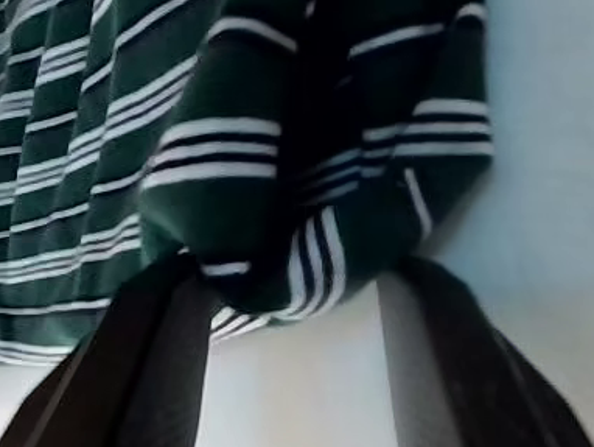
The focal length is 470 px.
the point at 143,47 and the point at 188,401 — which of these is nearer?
the point at 188,401

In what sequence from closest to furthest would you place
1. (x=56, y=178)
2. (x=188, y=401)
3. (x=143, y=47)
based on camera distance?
(x=188, y=401) < (x=143, y=47) < (x=56, y=178)

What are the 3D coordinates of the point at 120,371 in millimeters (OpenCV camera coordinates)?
(-23, 20, 62)

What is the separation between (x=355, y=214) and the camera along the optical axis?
8.7cm

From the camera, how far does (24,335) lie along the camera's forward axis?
0.622ft

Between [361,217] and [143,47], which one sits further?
[143,47]

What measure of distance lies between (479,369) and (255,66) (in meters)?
0.061

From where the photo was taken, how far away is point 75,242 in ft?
0.521

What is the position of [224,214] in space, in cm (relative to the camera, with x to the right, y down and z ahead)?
(-1.3, -0.2, 8.3)

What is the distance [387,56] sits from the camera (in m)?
0.089

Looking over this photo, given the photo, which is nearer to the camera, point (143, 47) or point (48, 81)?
point (143, 47)

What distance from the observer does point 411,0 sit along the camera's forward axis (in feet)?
0.289

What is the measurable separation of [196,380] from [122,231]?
65 mm

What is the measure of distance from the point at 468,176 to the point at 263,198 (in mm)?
37

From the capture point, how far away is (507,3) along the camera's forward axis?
0.089 metres

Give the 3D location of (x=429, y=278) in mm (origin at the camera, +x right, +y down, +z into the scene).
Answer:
(21, 9, 77)

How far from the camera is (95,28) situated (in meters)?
0.151

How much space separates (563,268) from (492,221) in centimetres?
1.4

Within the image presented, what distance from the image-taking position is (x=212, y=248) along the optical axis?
8.4 cm

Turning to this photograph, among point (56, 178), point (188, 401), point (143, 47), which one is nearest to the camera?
point (188, 401)

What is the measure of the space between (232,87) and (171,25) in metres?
0.049

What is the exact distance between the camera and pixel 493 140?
87mm
